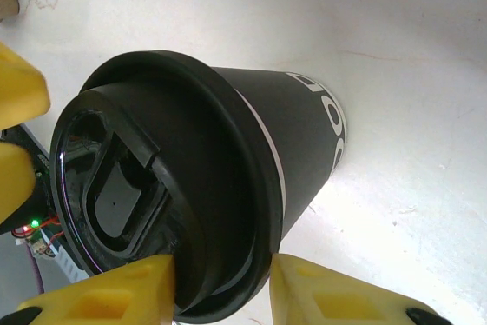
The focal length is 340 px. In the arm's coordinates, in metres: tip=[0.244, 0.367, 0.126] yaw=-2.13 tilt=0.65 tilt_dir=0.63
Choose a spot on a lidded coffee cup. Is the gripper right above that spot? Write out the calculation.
Lidded coffee cup: at (229, 158)
Going straight down, the gripper lands at: (223, 271)
Error right in the image ≈ -0.001 m
Error up in the image ≈ 0.031 m
Image right, in the arm's axes = (cos(yaw), sin(yaw)) = (cos(-2.13), sin(-2.13)) = (-0.531, -0.848)
Image up, in the arm's axes = (-sin(yaw), cos(yaw)) = (0.848, -0.531)
Move = error right * image right + error up * image up = -0.001 * (-0.531, -0.848) + 0.031 * (0.848, -0.531) = (0.027, -0.016) m
Goal = tip + move = (0.244, 0.367) + (0.027, -0.016) = (0.271, 0.351) m
Distance to move = sqrt(0.027^2 + (-0.016)^2) = 0.031 m
Lined up (within 0.02 m)? 0.031 >= 0.02, so no
